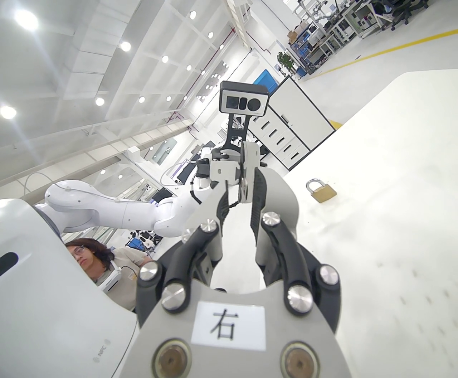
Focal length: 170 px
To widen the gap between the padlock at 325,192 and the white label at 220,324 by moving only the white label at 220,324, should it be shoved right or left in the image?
left

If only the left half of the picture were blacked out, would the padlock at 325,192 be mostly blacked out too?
no

